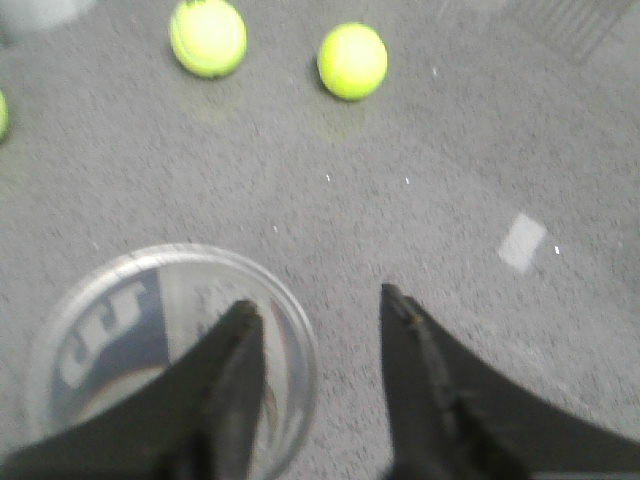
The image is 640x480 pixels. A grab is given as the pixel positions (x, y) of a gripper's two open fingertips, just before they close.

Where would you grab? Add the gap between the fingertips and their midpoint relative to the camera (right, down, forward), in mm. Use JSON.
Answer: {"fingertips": [[309, 48], [394, 80]], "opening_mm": 86, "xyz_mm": [30, -146, 470]}

